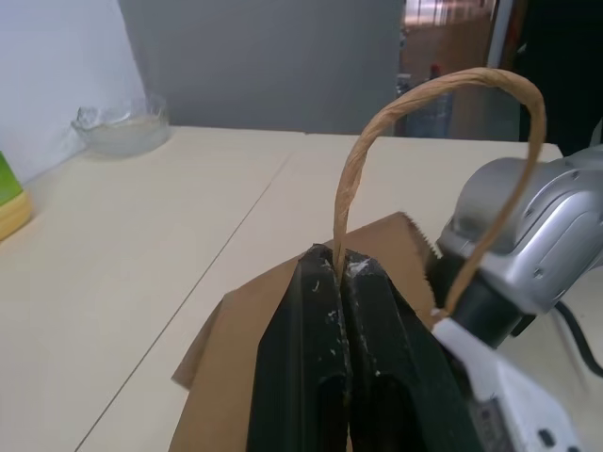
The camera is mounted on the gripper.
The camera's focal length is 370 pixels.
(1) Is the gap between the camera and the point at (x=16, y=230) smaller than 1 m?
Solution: yes
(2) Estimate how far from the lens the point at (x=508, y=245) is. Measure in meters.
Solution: 0.177 m
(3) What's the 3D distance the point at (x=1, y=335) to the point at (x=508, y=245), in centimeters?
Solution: 41.9 cm
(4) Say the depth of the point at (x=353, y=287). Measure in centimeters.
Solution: 7.2 cm
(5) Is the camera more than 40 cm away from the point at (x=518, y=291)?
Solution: no
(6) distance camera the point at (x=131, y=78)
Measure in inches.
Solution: 31.0 in
